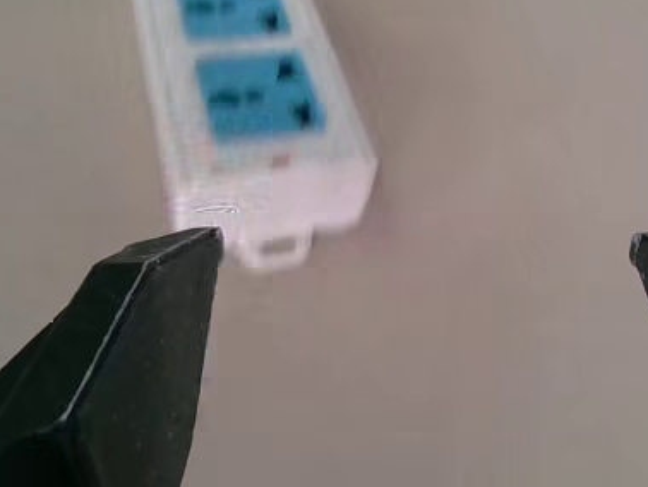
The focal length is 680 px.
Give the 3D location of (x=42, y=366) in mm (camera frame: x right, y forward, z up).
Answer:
(-26, 67, -11)

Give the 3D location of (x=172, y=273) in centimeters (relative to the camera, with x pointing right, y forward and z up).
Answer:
(-1.8, 8.4, -0.3)

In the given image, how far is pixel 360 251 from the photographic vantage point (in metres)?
0.239

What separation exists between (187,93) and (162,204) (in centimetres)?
4.5

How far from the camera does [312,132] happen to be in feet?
0.671

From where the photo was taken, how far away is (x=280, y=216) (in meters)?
0.213

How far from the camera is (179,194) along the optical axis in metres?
0.189

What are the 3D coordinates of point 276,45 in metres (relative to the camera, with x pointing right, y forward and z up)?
(-0.016, 0.222, 0.066)

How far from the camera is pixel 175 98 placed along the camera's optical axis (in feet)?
0.661

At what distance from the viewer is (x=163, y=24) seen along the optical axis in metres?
0.218

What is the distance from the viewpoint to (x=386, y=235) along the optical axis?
0.244 m

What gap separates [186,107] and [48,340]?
0.141 meters

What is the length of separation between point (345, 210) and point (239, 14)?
0.249 ft

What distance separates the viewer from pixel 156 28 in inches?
8.57

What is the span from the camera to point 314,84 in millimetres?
216
